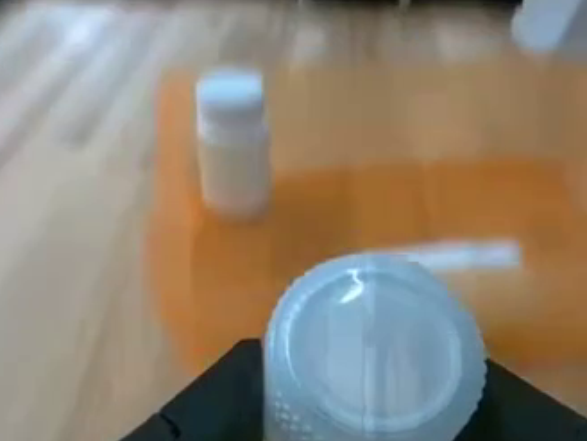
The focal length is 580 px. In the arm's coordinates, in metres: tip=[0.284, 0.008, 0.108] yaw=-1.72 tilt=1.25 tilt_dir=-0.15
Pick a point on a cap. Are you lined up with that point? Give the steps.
Cap: at (373, 350)
Spot straight below the gripper: (362, 375)
Error right in the image: about -0.001 m
Error up in the image: about -0.014 m (measured parallel to the ground, though from here the point appears above the landing spot)
Image right, in the arm's axes = (cos(yaw), sin(yaw)) = (cos(-1.72), sin(-1.72)) = (-0.149, -0.989)
Image up, in the arm's axes = (-sin(yaw), cos(yaw)) = (0.989, -0.149)
Move = error right * image right + error up * image up = -0.001 * (-0.149, -0.989) + (-0.014) * (0.989, -0.149) = (-0.014, 0.003) m
New position = tip + move = (0.284, 0.008) + (-0.014, 0.003) = (0.270, 0.011) m
Length of the move = sqrt((-0.014)^2 + 0.003^2) = 0.014 m
Lined up (within 0.02 m)? 0.014 < 0.02, so yes
